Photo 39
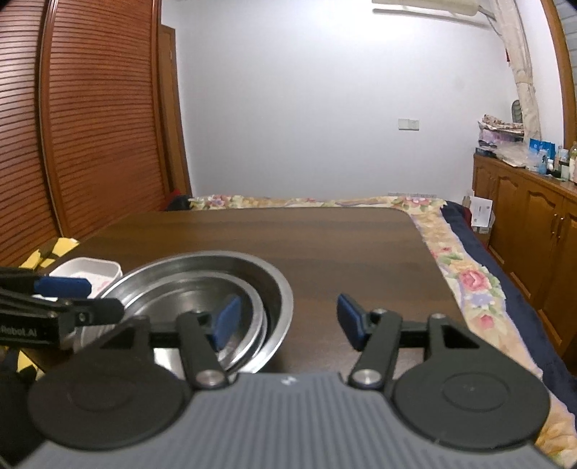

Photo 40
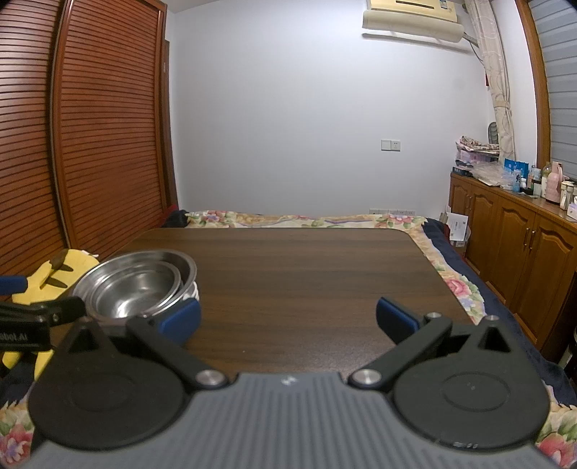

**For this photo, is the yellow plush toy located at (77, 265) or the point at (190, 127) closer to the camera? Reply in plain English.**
For the yellow plush toy located at (77, 265) versus the point at (190, 127), closer to the camera is the yellow plush toy located at (77, 265).

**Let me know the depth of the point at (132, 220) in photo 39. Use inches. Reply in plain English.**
Relative to the camera, the point at (132, 220) in photo 39 sits at a depth of 23 inches.

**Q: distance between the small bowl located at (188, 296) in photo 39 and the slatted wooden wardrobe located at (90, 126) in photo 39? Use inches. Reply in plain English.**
The actual distance between the small bowl located at (188, 296) in photo 39 and the slatted wooden wardrobe located at (90, 126) in photo 39 is close to 41 inches.

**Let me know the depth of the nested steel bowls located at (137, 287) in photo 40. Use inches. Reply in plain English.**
The estimated depth of the nested steel bowls located at (137, 287) in photo 40 from the camera is 13 inches.

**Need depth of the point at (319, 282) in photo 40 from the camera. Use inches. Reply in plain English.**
Along the camera's viewing axis, the point at (319, 282) in photo 40 is 16 inches out.

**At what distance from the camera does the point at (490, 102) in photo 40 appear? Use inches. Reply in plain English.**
From the look of it, the point at (490, 102) in photo 40 is 66 inches from the camera.

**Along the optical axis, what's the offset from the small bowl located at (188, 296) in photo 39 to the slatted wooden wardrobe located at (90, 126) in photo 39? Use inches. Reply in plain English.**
The offset in depth of the slatted wooden wardrobe located at (90, 126) in photo 39 relative to the small bowl located at (188, 296) in photo 39 is 23 inches.

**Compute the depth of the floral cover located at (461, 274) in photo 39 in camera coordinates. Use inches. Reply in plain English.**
The camera sees the floral cover located at (461, 274) in photo 39 at a depth of 27 inches.

